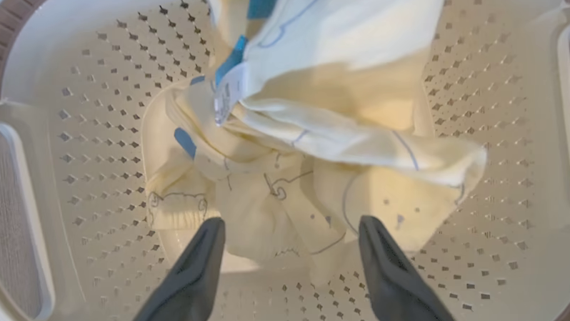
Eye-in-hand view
Operator: Estimate, in the real 3D scene, the distance from pixel (528, 287) to pixel (565, 21). Use a full sentence.
Robot: A string stretched from pixel (528, 287) to pixel (565, 21) would measure 12.4 centimeters.
Operator: pixel (517, 189) vs pixel (565, 21), which is further away
Use a full sentence.
Robot: For pixel (517, 189) versus pixel (565, 21), the deeper object is pixel (517, 189).
Operator: Roughly how far is pixel (517, 189) from pixel (514, 257) in the actual scene? Use a full sentence.
Robot: The segment joining pixel (517, 189) and pixel (514, 257) has a length of 3.5 centimeters.
Operator: hey which is further back, pixel (528, 287) or pixel (128, 3)
Use a full sentence.
Robot: Between pixel (528, 287) and pixel (128, 3), the more distant from the lens is pixel (128, 3).
Operator: What is the depth value of pixel (562, 221)? Use a full sentence.
Robot: The distance from the camera to pixel (562, 221) comes out to 15.5 centimeters.
Operator: ok so pixel (514, 257) and pixel (558, 309), which one is further away from the camera in this shot
Use a full sentence.
Robot: Between pixel (514, 257) and pixel (558, 309), the greater distance from the camera belongs to pixel (514, 257).
Operator: how far away is pixel (128, 3) from pixel (562, 221)
Use a full sentence.
Robot: Taking depth into account, pixel (562, 221) and pixel (128, 3) are 24.6 centimeters apart.
